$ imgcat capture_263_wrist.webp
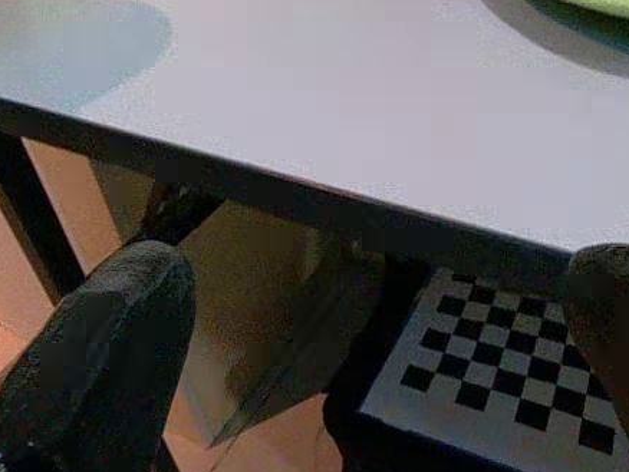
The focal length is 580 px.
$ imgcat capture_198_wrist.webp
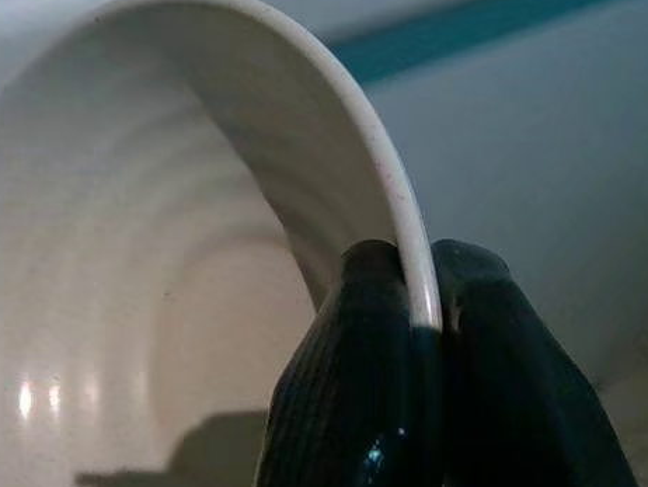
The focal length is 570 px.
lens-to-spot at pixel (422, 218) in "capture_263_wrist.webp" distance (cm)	14.9
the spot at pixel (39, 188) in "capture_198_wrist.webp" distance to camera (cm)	17.0
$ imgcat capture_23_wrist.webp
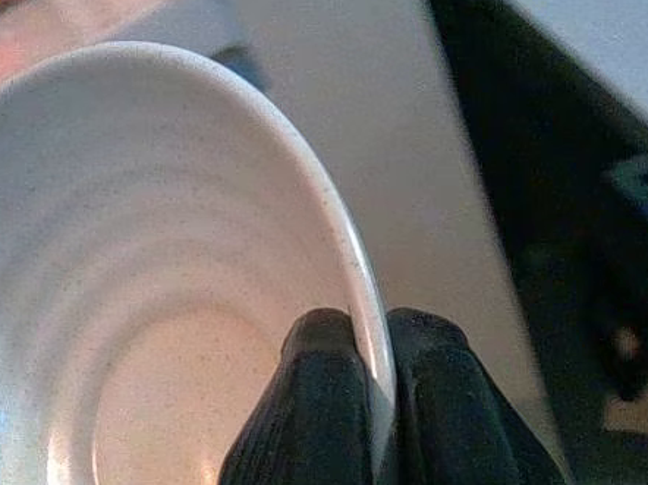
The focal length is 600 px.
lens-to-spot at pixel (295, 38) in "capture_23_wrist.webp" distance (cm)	31.7
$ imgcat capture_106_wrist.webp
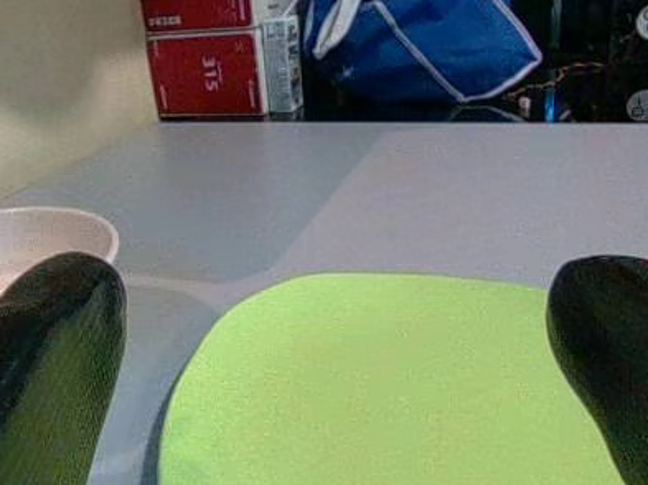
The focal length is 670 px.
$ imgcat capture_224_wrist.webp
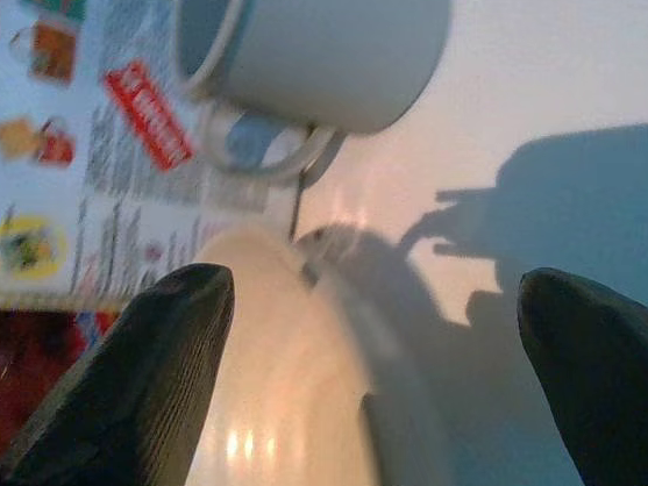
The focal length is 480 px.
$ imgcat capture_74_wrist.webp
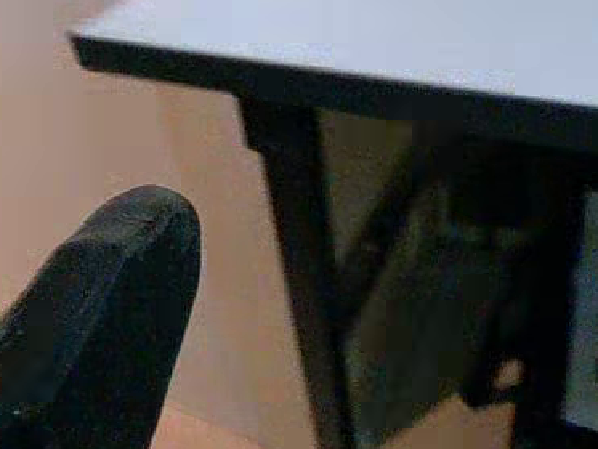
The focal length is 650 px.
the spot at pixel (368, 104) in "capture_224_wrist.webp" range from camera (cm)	16.9
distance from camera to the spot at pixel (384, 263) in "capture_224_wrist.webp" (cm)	17.7
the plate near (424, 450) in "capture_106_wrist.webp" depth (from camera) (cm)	24.5
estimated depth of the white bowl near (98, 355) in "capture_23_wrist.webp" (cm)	15.6
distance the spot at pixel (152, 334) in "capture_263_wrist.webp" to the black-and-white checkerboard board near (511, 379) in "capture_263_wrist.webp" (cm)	59.1
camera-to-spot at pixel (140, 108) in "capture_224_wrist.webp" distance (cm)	18.1
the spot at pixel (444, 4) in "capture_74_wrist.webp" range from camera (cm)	24.6
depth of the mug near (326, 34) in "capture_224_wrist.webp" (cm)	14.1
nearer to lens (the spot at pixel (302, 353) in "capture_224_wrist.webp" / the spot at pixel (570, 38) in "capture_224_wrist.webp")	spot at pixel (570, 38) in "capture_224_wrist.webp"
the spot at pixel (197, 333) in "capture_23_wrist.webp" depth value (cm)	14.3
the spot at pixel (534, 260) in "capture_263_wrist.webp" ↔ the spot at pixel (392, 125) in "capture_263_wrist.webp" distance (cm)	6.5
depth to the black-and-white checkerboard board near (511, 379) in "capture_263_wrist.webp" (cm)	60.6
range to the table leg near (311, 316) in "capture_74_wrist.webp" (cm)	40.9
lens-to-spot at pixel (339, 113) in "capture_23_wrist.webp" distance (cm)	34.7
